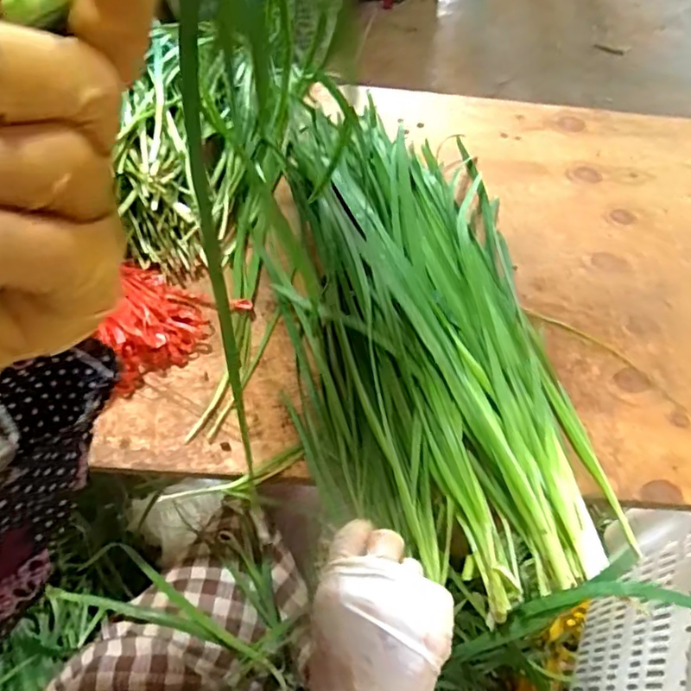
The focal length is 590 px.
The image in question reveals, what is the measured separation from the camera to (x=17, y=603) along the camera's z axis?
270 mm

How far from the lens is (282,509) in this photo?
569mm

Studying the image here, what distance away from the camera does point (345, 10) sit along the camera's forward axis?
6.264 ft

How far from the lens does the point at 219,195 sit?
1.752 feet

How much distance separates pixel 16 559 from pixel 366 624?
6.85 inches

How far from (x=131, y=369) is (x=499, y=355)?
11.08 inches

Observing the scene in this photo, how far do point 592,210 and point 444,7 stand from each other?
1.618m

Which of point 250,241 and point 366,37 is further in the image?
point 366,37

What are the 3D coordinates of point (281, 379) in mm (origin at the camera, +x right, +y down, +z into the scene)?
(-52, 28, 483)

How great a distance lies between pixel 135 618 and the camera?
0.491 meters

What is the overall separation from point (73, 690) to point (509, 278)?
1.614 ft

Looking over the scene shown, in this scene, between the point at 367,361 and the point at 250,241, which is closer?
the point at 367,361

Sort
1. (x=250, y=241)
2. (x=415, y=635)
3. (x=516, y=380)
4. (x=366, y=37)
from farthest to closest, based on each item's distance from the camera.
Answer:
(x=366, y=37), (x=250, y=241), (x=516, y=380), (x=415, y=635)

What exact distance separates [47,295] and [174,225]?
0.393m

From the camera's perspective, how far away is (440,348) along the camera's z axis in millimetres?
438

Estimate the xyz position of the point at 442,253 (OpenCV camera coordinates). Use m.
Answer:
(0.081, -0.077, 0.496)

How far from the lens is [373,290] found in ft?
1.486

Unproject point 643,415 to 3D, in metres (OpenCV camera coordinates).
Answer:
(0.248, 0.058, 0.493)

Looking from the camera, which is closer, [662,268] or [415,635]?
[415,635]

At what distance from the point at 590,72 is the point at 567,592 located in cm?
189.3

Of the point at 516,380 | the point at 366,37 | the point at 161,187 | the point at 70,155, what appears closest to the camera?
the point at 70,155

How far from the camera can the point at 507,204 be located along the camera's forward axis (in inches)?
23.79

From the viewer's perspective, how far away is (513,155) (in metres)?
0.645
